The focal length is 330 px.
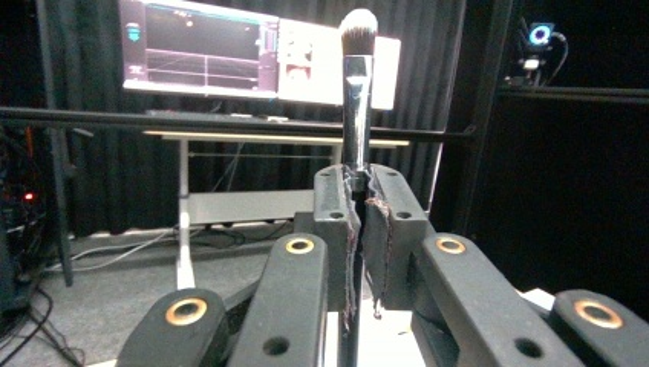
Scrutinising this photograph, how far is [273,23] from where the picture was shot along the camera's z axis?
4.879 ft

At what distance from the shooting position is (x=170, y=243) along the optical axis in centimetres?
187.1

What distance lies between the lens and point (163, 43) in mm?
1346

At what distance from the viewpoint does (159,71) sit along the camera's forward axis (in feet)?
4.502

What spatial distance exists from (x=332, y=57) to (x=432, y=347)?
5.589 ft

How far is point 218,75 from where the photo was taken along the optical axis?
1466 millimetres

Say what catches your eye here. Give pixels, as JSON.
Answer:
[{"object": "brush", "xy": [355, 84]}]

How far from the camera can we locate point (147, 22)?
1.301 meters

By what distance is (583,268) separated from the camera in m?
1.080

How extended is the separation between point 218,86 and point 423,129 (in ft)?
4.841

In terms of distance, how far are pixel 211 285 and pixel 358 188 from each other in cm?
159.6

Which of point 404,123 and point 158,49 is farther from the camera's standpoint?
point 404,123

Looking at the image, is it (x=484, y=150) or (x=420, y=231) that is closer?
(x=420, y=231)

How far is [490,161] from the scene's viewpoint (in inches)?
55.10

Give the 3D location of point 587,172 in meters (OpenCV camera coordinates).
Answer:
(0.861, -0.040, 1.081)

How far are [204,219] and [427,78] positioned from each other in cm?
169.6

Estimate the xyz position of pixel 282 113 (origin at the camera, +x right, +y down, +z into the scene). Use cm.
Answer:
(-21.9, -36.5, 172.7)

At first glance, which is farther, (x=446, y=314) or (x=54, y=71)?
(x=54, y=71)
